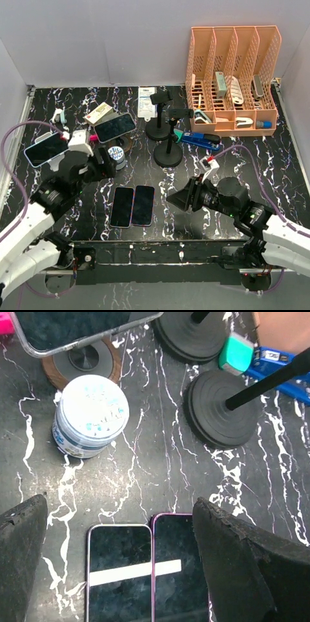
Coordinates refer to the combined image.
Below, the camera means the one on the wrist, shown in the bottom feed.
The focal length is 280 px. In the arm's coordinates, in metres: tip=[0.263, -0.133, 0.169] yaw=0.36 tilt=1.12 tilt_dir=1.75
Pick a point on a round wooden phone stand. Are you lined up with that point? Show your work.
Round wooden phone stand: pixel (80, 360)
Going straight down, the gripper lands at: (70, 515)
Error right in the picture ≈ 0.002 m
Error up in the picture ≈ 0.173 m
Picture right, in the arm's axes = (cos(yaw), sin(yaw)) = (cos(0.36), sin(0.36)) = (0.936, 0.352)
Picture up, in the arm's axes = (-sin(yaw), cos(yaw)) = (-0.352, 0.936)
Move = error right * picture right + error up * picture up = 0.002 * (0.936, 0.352) + 0.173 * (-0.352, 0.936) = (-0.059, 0.163) m
Goal = tip + move = (0.263, -0.133) + (-0.059, 0.163) = (0.204, 0.030) m
Distance to move = sqrt((-0.059)^2 + 0.163^2) = 0.173 m
Lined up (within 0.02 m)? 0.173 >= 0.02, so no
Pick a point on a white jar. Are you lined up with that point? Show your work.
White jar: pixel (90, 421)
Going straight down, the gripper lands at: (70, 515)
Error right in the picture ≈ 0.004 m
Error up in the picture ≈ 0.079 m
Picture right, in the arm's axes = (cos(yaw), sin(yaw)) = (cos(0.36), sin(0.36)) = (0.936, 0.352)
Picture up, in the arm's axes = (-sin(yaw), cos(yaw)) = (-0.352, 0.936)
Move = error right * picture right + error up * picture up = 0.004 * (0.936, 0.352) + 0.079 * (-0.352, 0.936) = (-0.024, 0.075) m
Goal = tip + move = (0.263, -0.133) + (-0.024, 0.075) = (0.239, -0.058) m
Distance to move = sqrt((-0.024)^2 + 0.075^2) = 0.079 m
Lined up (within 0.02 m)? 0.079 >= 0.02, so no
